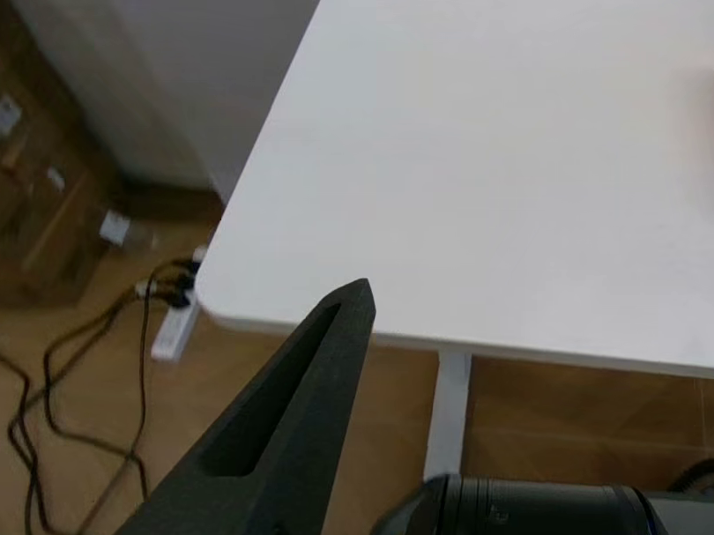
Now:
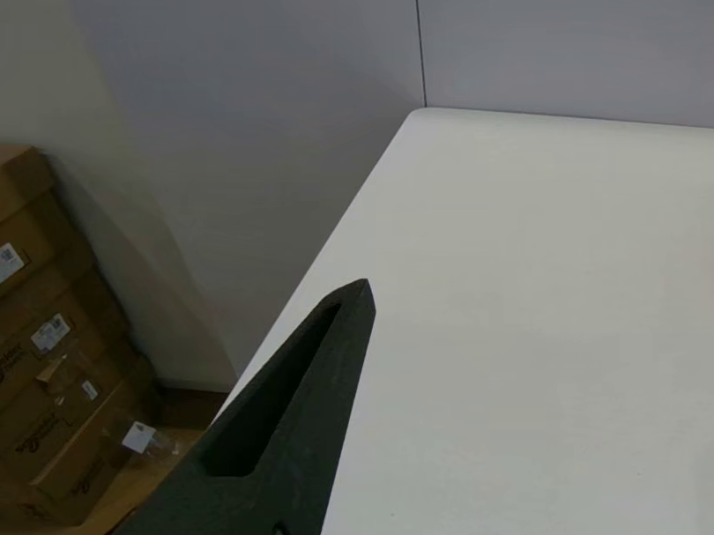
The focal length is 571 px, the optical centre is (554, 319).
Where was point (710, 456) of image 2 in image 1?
[644, 252]
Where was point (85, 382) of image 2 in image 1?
[50, 170]
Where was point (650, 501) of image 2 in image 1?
[592, 284]
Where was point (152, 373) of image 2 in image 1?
[115, 165]
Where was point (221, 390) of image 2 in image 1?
[192, 187]
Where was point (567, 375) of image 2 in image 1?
[530, 179]
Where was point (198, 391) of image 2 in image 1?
[166, 187]
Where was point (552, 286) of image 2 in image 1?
[520, 96]
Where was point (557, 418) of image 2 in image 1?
[520, 215]
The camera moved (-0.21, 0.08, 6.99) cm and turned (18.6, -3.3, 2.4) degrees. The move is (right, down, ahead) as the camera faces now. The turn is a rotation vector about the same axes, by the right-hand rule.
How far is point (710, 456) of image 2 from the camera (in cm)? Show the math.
Match in image 1: (644, 252)
Lens distortion: small
Corrected for the turn = (644, 252) rotated by (-18.6, 3.3, -2.4) degrees = (681, 435)
Disparity in x = 681 - 710 = -29 px
Pixels from centre = 681 - 554 = 127 px
Depth = (focal length * move right - pixels from centre * move ahead) / disparity = (571 * (-0.21) - 127 * 6.99) / (-29) = (-119.91 - 887.73) / (-29) = -1007.64 / (-29) = 34.7 cm
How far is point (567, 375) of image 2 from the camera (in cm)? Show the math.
Match in image 1: (530, 179)
Lens distortion: small
Corrected for the turn = (530, 179) rotated by (-18.6, 3.3, -2.4) degrees = (562, 368)
Disparity in y = 368 - 375 = -7 px, too small to triangulate
Depth by eye: about 38.8 cm
